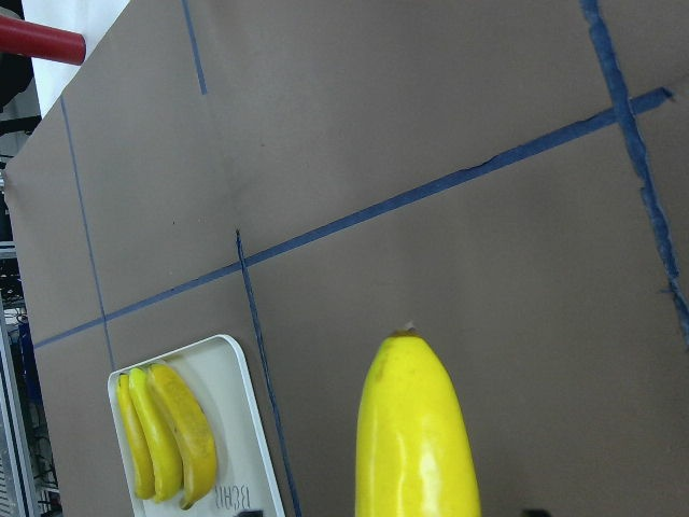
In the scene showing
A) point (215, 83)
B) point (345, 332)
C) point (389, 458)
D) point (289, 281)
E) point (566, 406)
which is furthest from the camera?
point (215, 83)

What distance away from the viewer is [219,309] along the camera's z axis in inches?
23.83

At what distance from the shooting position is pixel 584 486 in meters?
0.335

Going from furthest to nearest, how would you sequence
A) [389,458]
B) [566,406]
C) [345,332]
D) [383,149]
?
[345,332], [383,149], [566,406], [389,458]

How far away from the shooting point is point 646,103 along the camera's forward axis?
0.294 meters

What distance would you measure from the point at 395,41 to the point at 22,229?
100.2 cm

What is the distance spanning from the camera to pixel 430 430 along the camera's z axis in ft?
0.525

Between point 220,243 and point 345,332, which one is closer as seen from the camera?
point 345,332

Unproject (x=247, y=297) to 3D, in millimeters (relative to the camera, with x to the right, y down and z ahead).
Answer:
(-112, 46, 566)

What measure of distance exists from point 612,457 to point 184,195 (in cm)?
53.3

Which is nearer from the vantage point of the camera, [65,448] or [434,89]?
[434,89]

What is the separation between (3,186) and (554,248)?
4.035 ft

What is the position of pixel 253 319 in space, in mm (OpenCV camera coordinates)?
(-104, 70, 561)

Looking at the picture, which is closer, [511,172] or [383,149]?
[511,172]

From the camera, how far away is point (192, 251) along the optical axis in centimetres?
63.4

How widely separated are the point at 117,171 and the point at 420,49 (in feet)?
1.776

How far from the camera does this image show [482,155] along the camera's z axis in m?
0.364

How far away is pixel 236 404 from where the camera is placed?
596 mm

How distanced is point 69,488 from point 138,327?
512 mm

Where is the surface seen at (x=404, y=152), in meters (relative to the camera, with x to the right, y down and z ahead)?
(0.048, -0.086, 0.409)

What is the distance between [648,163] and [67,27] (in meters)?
1.192

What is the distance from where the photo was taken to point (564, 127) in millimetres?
325

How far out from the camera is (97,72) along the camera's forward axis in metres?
0.769
